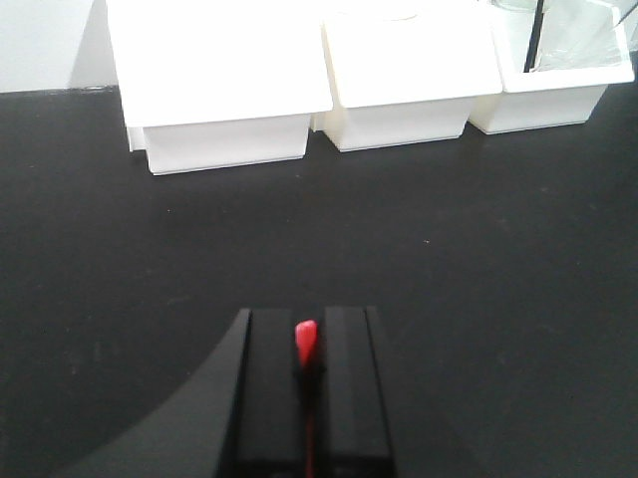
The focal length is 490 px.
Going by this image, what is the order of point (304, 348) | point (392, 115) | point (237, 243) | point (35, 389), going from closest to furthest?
1. point (304, 348)
2. point (35, 389)
3. point (237, 243)
4. point (392, 115)

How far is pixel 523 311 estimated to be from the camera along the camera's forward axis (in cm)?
28.9

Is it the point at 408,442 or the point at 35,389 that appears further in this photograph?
the point at 35,389

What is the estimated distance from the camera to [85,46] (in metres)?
0.506

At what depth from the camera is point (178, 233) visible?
1.079 feet

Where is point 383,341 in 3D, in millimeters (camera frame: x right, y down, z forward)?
(16, 26, 104)

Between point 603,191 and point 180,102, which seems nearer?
point 180,102

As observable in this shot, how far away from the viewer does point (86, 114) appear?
0.472 metres

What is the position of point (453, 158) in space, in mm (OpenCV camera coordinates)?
(130, -52, 443)

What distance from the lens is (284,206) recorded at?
36.2cm

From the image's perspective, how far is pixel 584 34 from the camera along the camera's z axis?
50.9 centimetres

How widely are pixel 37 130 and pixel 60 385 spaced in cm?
28.8

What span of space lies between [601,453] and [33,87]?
55.7 cm

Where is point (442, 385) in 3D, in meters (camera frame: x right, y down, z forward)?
(0.066, 0.083, 0.242)

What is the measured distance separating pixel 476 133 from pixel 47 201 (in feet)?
1.255

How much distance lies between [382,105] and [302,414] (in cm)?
34.5

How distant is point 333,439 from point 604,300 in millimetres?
286

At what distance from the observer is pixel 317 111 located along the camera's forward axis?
14.92 inches

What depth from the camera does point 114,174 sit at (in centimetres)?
38.5

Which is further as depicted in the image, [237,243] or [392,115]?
[392,115]

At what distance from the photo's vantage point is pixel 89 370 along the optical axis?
237 mm

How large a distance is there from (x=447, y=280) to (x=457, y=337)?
0.046 metres

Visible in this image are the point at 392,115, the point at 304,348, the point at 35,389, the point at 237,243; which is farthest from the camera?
the point at 392,115
